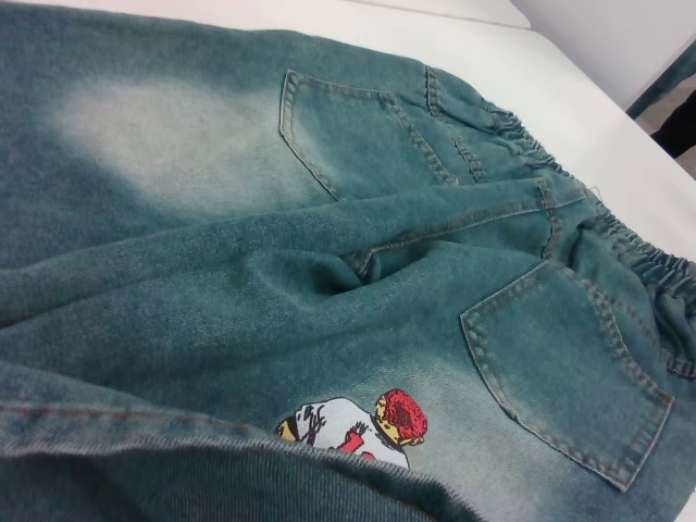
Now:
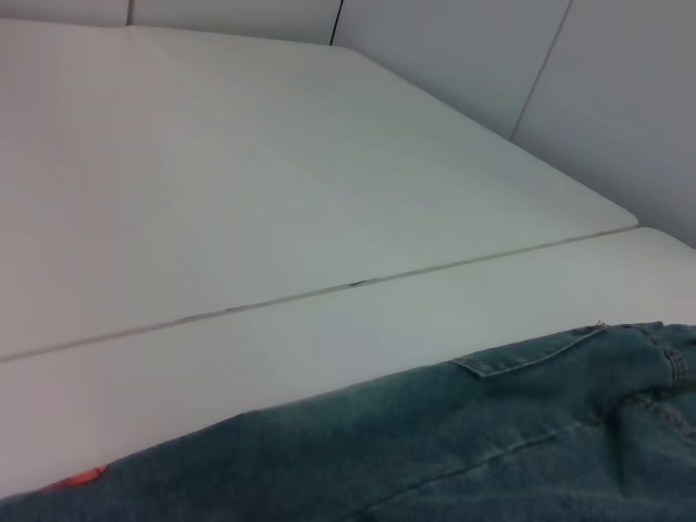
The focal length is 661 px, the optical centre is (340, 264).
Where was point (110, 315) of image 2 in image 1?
out of view
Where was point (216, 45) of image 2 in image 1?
out of view
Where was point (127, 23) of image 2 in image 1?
out of view
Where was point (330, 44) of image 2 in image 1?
out of view
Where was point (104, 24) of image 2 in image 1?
out of view
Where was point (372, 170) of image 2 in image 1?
out of view
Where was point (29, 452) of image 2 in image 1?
out of view
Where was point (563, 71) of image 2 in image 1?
out of view
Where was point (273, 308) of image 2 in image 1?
out of view
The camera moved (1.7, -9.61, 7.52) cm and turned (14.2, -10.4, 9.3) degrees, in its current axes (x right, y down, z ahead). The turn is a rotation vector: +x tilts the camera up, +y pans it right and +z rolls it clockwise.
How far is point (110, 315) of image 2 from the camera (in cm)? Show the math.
Same point in image 1: out of view, so can't triangulate
Depth by eye: about 38.9 cm
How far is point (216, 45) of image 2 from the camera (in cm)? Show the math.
Same point in image 1: out of view, so can't triangulate
Depth by eye: about 95.7 cm
